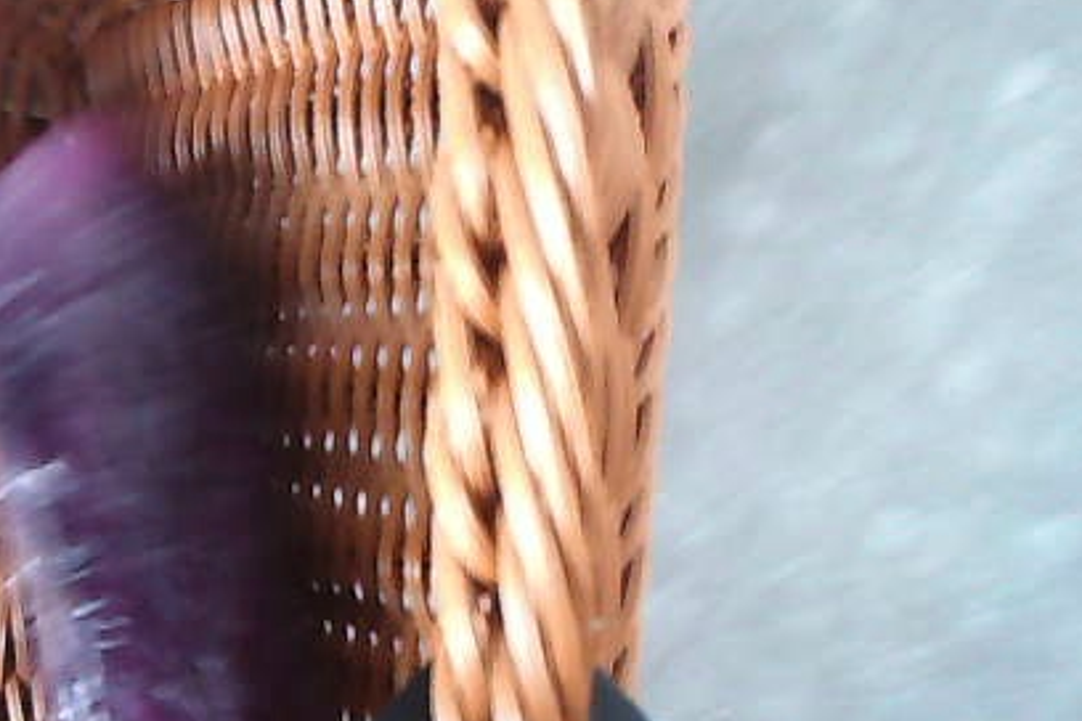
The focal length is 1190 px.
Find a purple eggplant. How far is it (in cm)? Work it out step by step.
Location: (189, 709)
Opposite edges: (6, 533), (270, 472)
Size in pixels = sqrt((270 - 6)^2 + (533 - 472)^2) = 271 px
Real size ≈ 4.1 cm
Depth = focal length * real size / size in pixels = 1190 * 4.1 / 271 = 18.0 cm
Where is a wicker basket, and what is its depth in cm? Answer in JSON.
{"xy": [388, 38], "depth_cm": 19.1}
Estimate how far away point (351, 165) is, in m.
0.196
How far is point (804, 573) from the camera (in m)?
0.285
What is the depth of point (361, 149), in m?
0.194
